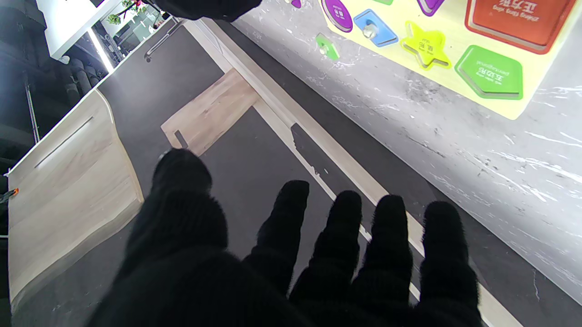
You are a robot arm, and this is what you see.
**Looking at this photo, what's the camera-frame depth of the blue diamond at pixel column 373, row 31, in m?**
0.244 m, roughly.

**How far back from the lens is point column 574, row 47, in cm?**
Close to 12.2 cm.

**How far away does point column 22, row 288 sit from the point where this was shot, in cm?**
Depth: 84.8 cm.

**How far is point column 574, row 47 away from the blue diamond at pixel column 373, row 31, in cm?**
approx 15.5 cm

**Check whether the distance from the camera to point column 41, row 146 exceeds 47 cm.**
yes

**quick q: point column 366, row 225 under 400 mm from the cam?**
no

